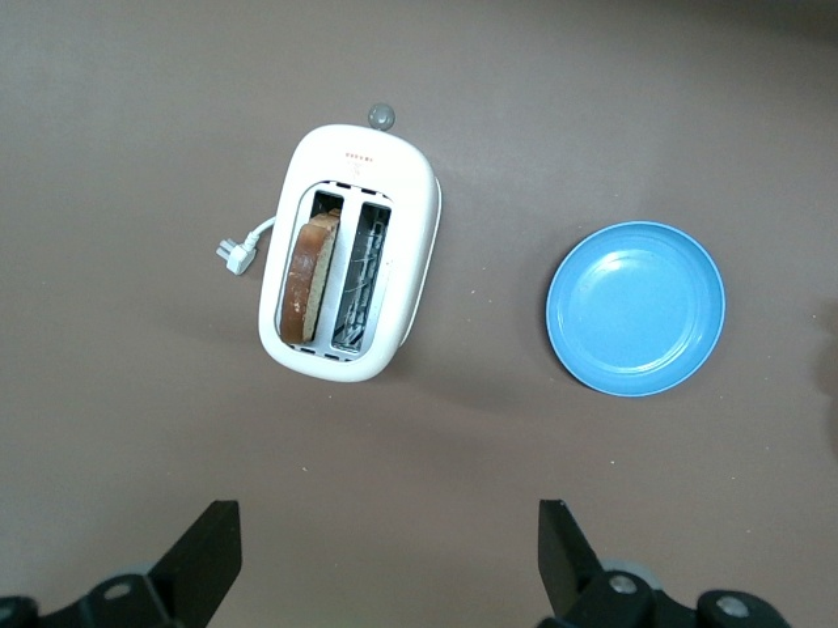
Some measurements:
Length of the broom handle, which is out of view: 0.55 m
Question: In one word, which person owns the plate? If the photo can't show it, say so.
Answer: Unknown

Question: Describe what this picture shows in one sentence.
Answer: A white toaster with a slice of bread in one slot sits beside a blue plate on a plain brownish-grey surface, with two dark gripper parts at the bottom edge.

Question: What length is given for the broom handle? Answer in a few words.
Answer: 0.55 m

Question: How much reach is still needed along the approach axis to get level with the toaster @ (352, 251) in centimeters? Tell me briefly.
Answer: Around 28.3cm forward.

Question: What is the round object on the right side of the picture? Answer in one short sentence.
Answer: It is a blue plate.

